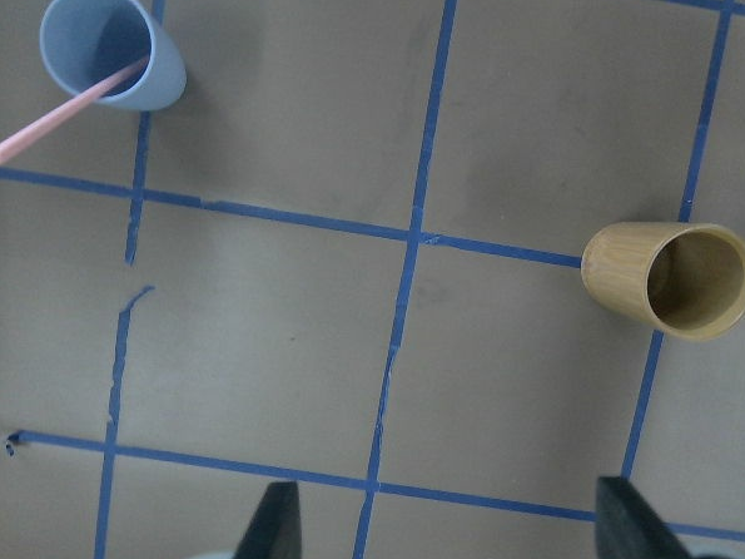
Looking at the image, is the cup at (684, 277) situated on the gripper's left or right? right
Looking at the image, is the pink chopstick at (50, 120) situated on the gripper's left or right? left
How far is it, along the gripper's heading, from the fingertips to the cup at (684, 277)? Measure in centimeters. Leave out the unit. 35.1
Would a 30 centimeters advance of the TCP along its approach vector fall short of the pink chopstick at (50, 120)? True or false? False.
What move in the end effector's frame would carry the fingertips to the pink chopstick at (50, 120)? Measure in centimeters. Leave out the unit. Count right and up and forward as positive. -22.7, 13.8, 20.9
